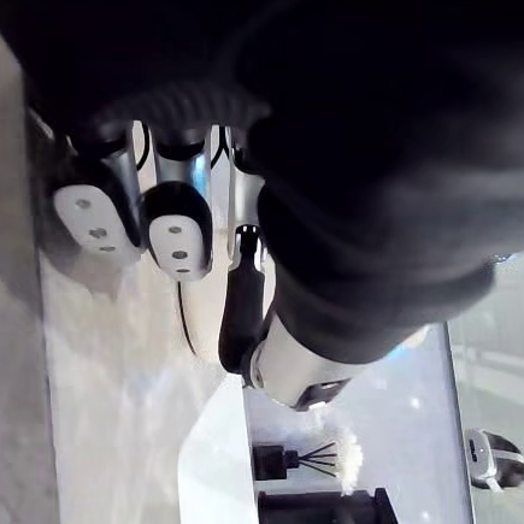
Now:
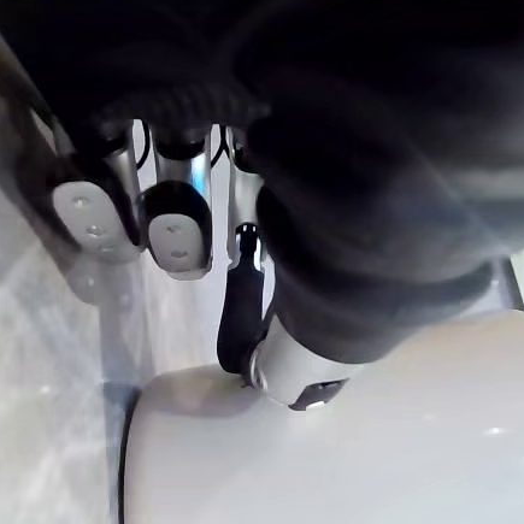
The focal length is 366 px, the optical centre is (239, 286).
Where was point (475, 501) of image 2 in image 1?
hidden
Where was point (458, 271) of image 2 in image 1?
on the gripper
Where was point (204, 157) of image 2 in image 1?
on the gripper
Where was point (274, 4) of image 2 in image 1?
on the gripper
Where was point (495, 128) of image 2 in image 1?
on the gripper
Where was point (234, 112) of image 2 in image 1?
on the gripper
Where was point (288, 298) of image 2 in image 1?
on the gripper
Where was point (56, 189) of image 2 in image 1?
on the gripper
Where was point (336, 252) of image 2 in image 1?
on the gripper
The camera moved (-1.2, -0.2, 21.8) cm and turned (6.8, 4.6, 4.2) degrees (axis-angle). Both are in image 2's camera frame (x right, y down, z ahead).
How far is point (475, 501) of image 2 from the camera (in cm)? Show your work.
Match in image 1: hidden, so can't triangulate
Depth by eye ≈ 11.4 cm
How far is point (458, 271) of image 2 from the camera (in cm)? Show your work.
Match in image 1: it moves with the camera, so can't triangulate
Depth by eye ≈ 7.0 cm
